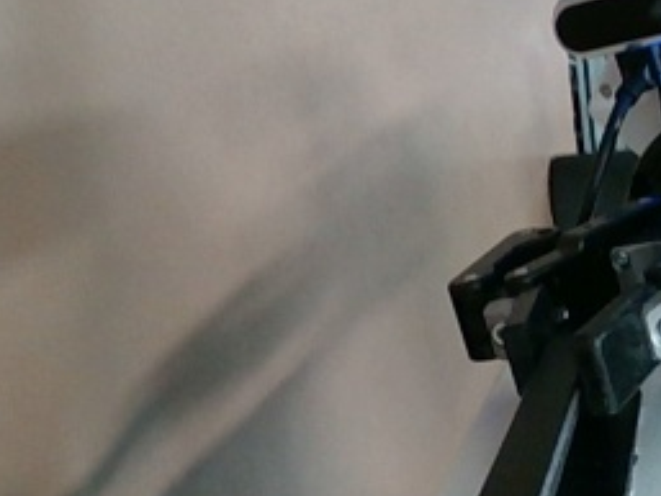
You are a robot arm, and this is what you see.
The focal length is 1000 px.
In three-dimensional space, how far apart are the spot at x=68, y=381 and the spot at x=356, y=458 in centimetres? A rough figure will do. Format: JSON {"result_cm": 24}
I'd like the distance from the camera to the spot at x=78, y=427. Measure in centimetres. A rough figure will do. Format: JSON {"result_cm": 31}
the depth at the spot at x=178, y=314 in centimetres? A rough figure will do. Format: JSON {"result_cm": 36}
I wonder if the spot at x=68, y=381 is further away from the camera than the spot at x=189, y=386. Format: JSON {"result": false}
